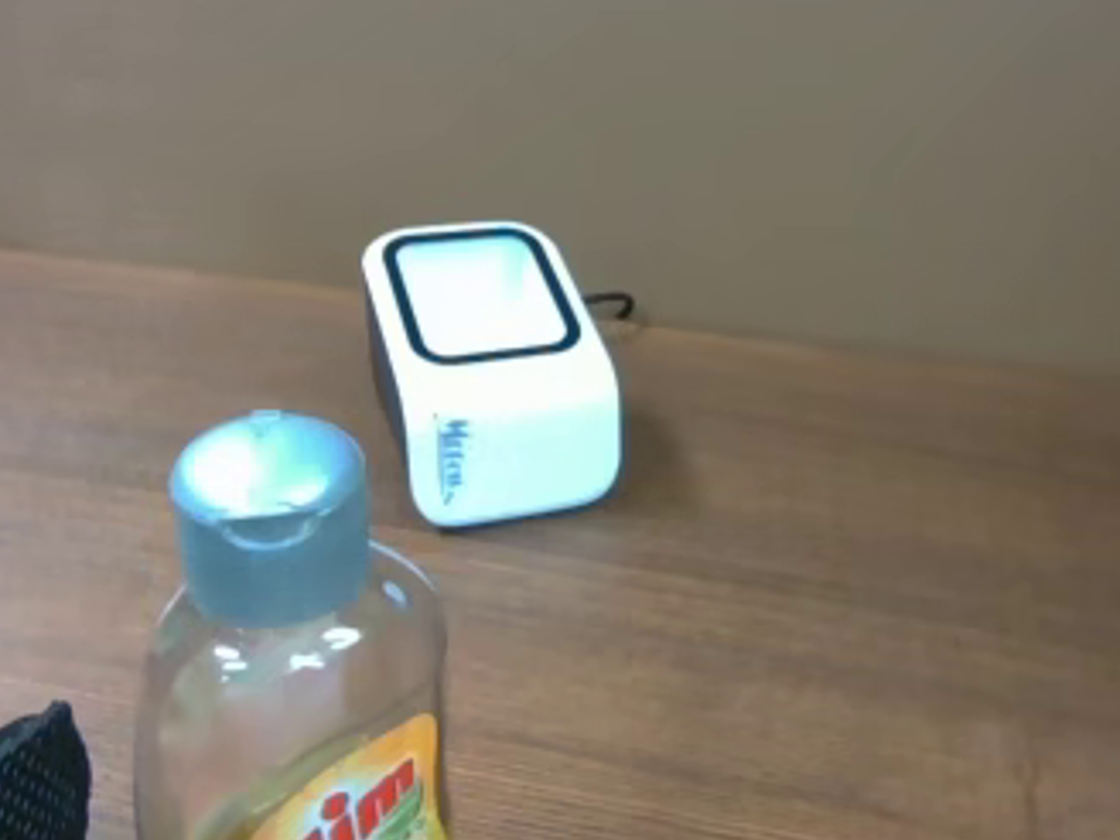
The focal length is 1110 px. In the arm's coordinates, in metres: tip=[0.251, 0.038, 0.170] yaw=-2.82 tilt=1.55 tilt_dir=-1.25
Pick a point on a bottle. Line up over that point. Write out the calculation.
Bottle: at (285, 763)
Spot straight below the gripper: below the picture
Offset right in the picture: about -0.054 m
Offset up in the picture: about 0.070 m
Picture right, in the arm's axes = (cos(yaw), sin(yaw)) = (cos(-2.82), sin(-2.82)) = (-0.949, -0.316)
Picture up, in the arm's axes = (-sin(yaw), cos(yaw)) = (0.316, -0.949)
Move = offset right * picture right + offset up * picture up = -0.054 * (-0.949, -0.316) + 0.070 * (0.316, -0.949) = (0.073, -0.049) m
Goal = tip + move = (0.251, 0.038) + (0.073, -0.049) = (0.324, -0.011) m
Distance to move = sqrt(0.073^2 + (-0.049)^2) = 0.088 m
Lined up before the move (within 0.02 m)? 0.088 >= 0.02, so no
